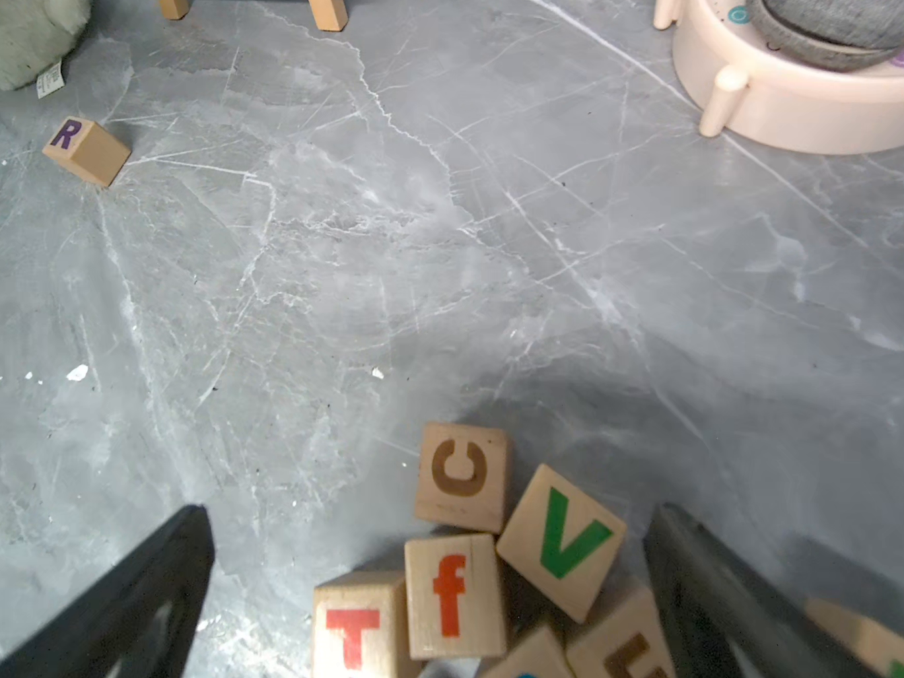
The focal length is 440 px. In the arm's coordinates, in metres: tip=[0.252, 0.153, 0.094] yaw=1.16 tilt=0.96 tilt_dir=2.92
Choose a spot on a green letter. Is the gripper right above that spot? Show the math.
Green letter: pixel (556, 560)
Spot straight below the gripper: (465, 528)
Error right in the picture ≈ 0.028 m
Error up in the picture ≈ -0.009 m
Picture right, in the arm's axes = (cos(yaw), sin(yaw)) = (cos(1.16), sin(1.16)) = (0.399, 0.917)
Picture up, in the arm's axes = (-sin(yaw), cos(yaw)) = (-0.917, 0.399)
Move = error right * picture right + error up * picture up = 0.028 * (0.399, 0.917) + (-0.009) * (-0.917, 0.399) = (0.019, 0.022) m
Target = tip + move = (0.252, 0.153) + (0.019, 0.022) = (0.271, 0.175) m
Distance to move = sqrt(0.019^2 + 0.022^2) = 0.029 m
Lined up (within 0.02 m)? 0.029 >= 0.02, so no
